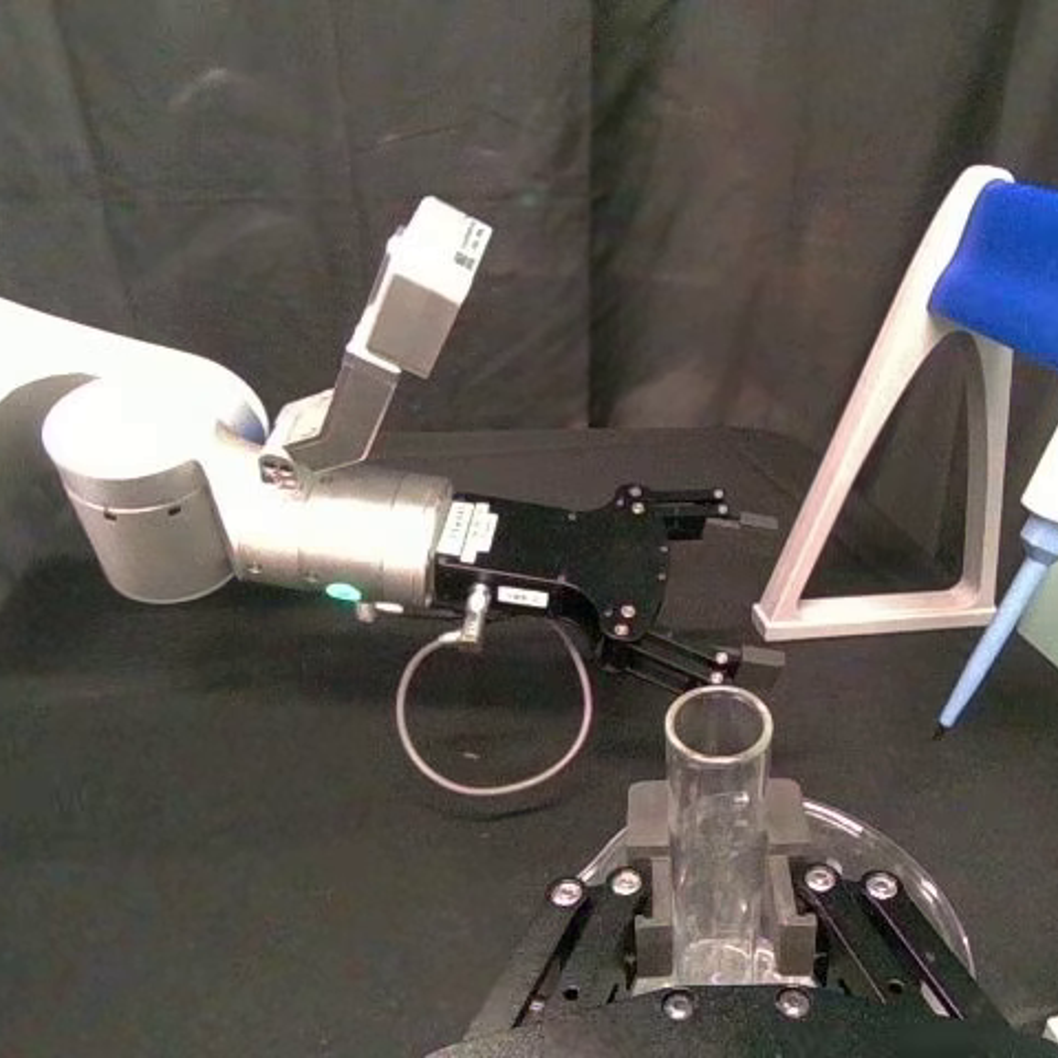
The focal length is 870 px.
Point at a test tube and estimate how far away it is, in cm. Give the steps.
Location: (717, 726)
Edges: (671, 835), (765, 835)
Apparent span = 765 − 671 = 94 px
True span ≈ 1.5 cm
Distance = focal length × true span ÷ apparent span = 870 × 1.5 ÷ 94 = 13.9 cm
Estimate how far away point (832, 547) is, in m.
0.656
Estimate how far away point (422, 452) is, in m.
0.754
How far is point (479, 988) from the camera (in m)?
0.316
